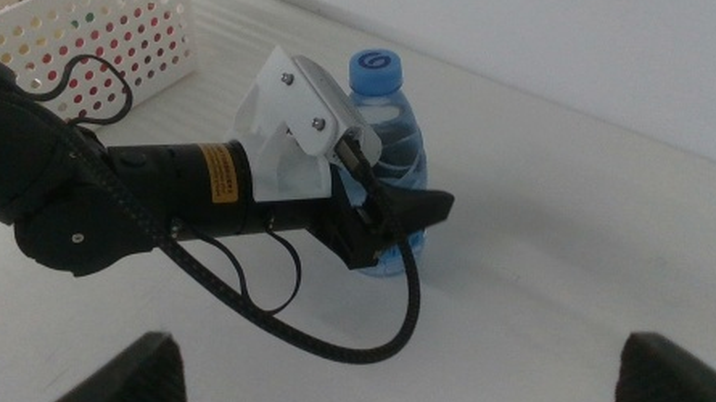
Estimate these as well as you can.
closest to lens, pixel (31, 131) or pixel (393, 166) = pixel (31, 131)
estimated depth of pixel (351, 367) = 46.1 centimeters
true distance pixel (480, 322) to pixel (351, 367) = 9.2 centimeters
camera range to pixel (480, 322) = 48.5 centimeters
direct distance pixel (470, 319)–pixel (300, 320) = 11.4 centimeters
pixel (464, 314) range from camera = 49.0 centimeters
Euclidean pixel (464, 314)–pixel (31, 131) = 29.2 centimeters
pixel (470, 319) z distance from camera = 48.7 centimeters
